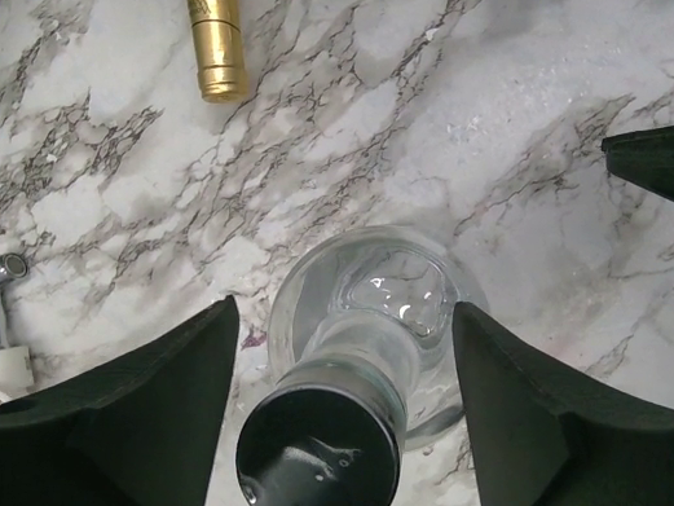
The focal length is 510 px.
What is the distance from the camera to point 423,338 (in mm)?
183

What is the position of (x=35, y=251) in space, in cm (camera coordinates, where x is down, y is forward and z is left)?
(-0.1, 38.6, 22.2)

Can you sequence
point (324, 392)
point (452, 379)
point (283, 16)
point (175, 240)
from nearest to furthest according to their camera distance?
point (324, 392) → point (452, 379) → point (283, 16) → point (175, 240)

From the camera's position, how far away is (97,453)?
0.239 ft

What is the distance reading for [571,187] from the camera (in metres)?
0.307

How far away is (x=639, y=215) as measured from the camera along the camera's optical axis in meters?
0.300

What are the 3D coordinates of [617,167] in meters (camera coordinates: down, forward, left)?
(-0.021, 0.120, -0.069)

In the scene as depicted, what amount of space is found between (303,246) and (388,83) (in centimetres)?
12.1

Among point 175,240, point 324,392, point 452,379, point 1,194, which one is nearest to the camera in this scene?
point 324,392

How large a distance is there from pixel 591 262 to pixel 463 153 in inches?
4.15

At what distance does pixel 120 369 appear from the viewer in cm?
9.6

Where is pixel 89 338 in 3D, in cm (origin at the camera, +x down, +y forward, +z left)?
(6.3, 38.2, 18.1)

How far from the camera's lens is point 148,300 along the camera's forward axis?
0.370m

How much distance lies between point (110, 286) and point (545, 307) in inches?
11.89

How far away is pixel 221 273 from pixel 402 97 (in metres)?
0.171

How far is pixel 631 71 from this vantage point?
0.969 feet

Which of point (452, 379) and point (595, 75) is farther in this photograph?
point (595, 75)

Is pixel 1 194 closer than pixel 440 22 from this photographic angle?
No

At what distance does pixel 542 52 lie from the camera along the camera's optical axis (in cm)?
30.5

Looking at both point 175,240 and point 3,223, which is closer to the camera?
point 175,240

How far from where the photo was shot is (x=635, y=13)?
0.293 metres

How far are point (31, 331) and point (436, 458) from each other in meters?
0.310

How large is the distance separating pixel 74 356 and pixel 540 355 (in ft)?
1.228
